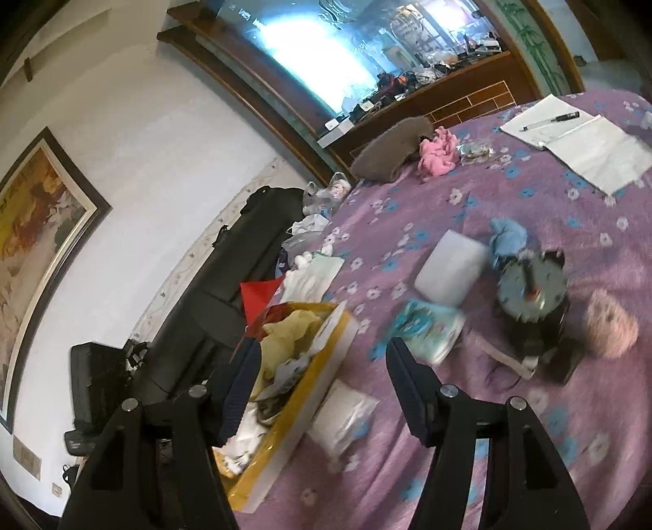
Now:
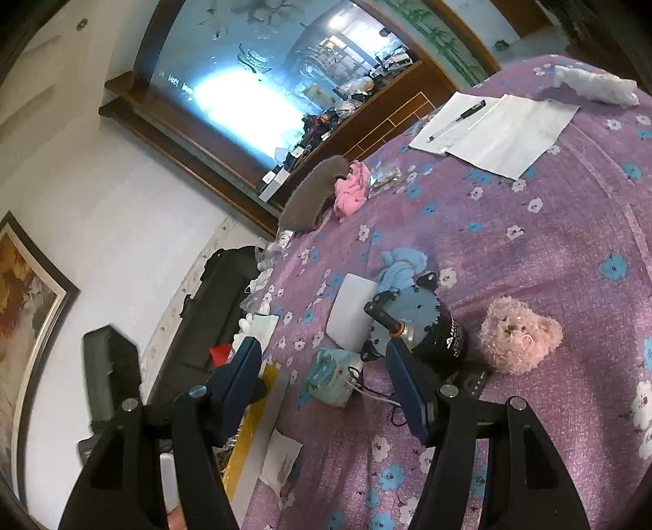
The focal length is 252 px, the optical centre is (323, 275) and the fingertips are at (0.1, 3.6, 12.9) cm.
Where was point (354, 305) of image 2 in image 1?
[457, 262]
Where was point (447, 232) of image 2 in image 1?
[547, 219]
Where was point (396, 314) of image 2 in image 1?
[535, 278]
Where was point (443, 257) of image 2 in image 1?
[545, 241]
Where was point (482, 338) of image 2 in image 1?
[588, 320]
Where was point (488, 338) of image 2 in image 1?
[594, 320]
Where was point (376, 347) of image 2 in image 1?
[504, 305]
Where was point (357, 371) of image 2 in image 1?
[458, 329]
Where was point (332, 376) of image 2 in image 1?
[431, 330]
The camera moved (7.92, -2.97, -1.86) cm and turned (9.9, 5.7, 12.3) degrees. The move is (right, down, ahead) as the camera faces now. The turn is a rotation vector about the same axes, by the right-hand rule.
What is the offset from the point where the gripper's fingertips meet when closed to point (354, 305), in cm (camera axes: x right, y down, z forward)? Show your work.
Same point in image 1: (457, 262)
Lens distortion: too large to triangulate
Depth by eye ~ 26.6 cm
Right of the camera = (x - centre x) * depth / focal length = (354 - 323) * 26.6 / 252 = 3.3 cm
Down from the camera = (y - centre y) * depth / focal length = (305 - 275) * 26.6 / 252 = 3.2 cm
From the fingertips = (right, down, depth) - fingertips = (3.3, 3.2, 26.6) - (0.1, 3.6, 12.9) = (3.2, -0.4, 13.7) cm
Between the fingers? no
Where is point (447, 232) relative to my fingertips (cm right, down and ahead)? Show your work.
Same point in image 1: (547, 219)
Lens distortion: too large to triangulate
Depth by eye ~ 24.3 cm
Right of the camera ~ 13.2 cm
Down from the camera ~ -4.6 cm
From the fingertips = (right, down, depth) - fingertips = (13.2, -4.6, 24.3) - (0.1, 3.6, 12.9) = (13.1, -8.2, 11.4) cm
Between the fingers? no
